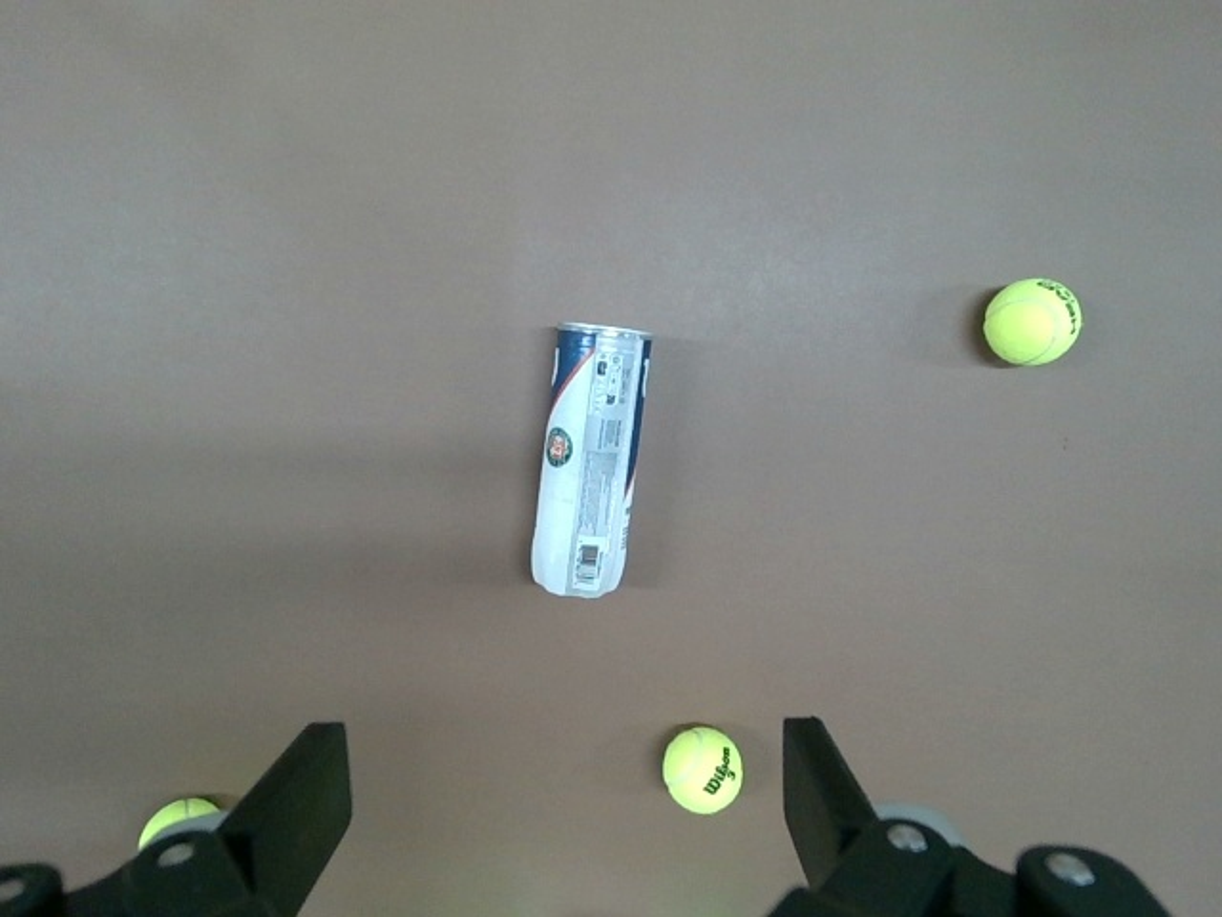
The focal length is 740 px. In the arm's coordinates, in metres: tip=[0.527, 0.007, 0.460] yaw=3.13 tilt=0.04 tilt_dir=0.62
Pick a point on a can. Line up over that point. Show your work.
Can: at (600, 367)
Spot straight below the gripper: (611, 468)
Error right in the image ≈ -0.006 m
Error up in the image ≈ 0.076 m
Image right, in the arm's axes = (cos(yaw), sin(yaw)) = (cos(3.13), sin(3.13)) = (-1.000, 0.012)
Image up, in the arm's axes = (-sin(yaw), cos(yaw)) = (-0.012, -1.000)
Move = error right × image right + error up × image up = -0.006 × (-1.000, 0.012) + 0.076 × (-0.012, -1.000) = (0.005, -0.076) m
Target = tip + move = (0.527, 0.007) + (0.005, -0.076) = (0.532, -0.069) m
Length of the move = √(0.005² + (-0.076)²) = 0.076 m
Lined up before the move (within 0.02 m)? 0.076 ≥ 0.02, so no
